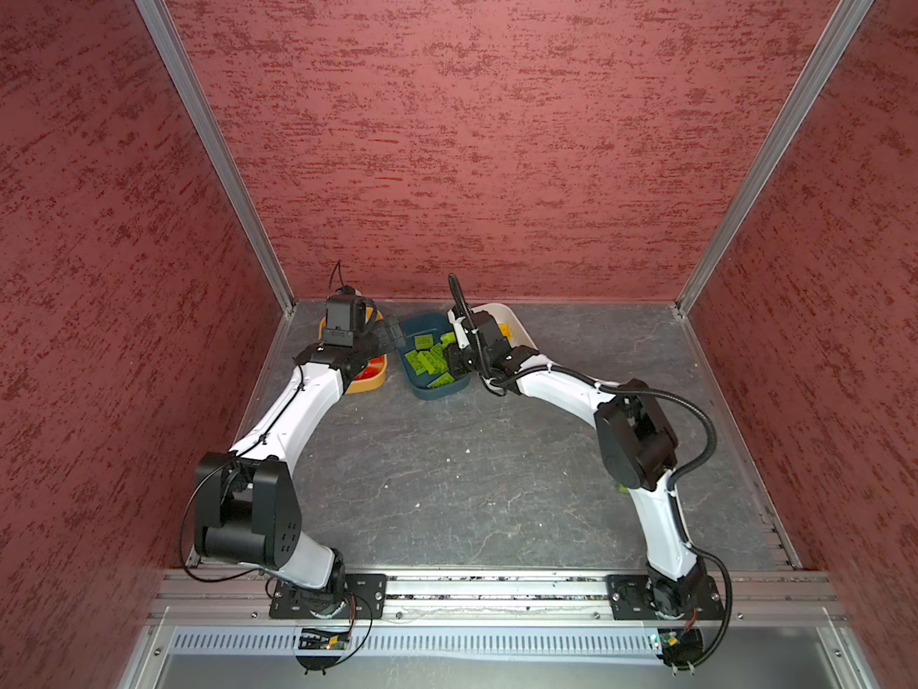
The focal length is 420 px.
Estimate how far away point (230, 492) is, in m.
0.486
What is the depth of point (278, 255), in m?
1.149
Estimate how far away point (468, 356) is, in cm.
84.5
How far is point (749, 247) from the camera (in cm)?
100.5
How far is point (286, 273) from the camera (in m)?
1.196
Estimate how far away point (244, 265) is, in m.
1.056
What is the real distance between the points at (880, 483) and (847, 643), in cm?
30.1
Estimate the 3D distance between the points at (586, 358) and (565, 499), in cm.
39.2
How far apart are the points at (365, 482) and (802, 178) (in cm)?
110.4
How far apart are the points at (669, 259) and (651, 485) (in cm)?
79.5
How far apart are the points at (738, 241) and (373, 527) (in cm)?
109.5
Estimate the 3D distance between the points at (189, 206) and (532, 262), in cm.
80.8
